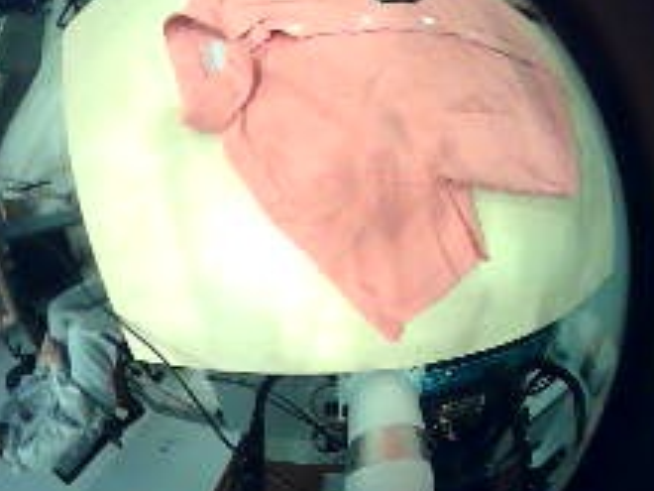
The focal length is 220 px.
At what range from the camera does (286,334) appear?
26.0 cm

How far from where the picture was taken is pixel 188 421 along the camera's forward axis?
1.16 m

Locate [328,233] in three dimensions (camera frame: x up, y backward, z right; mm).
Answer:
(12, -237, 2)

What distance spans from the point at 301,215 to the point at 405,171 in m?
0.11

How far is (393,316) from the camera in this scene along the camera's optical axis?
25.2 centimetres

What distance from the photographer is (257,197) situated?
21.7cm

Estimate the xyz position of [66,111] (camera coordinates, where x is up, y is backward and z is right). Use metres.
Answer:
(0.269, -0.171, -0.411)

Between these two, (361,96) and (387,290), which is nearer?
(361,96)

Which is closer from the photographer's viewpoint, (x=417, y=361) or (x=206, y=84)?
(x=206, y=84)

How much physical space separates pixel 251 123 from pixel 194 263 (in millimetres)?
176

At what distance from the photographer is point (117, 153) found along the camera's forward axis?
0.659 feet

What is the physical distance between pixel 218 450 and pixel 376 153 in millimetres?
1768

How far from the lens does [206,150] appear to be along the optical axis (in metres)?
0.21

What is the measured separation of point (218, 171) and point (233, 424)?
26.79 inches

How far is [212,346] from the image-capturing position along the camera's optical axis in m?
0.26

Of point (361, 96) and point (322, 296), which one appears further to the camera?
point (322, 296)

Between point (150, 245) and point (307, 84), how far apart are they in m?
0.27

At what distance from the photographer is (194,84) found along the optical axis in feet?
0.62

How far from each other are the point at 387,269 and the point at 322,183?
0.11 meters

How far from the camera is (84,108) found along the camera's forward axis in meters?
0.18

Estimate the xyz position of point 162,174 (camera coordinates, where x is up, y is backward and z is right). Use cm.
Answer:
(9.5, -21.3, -19.0)
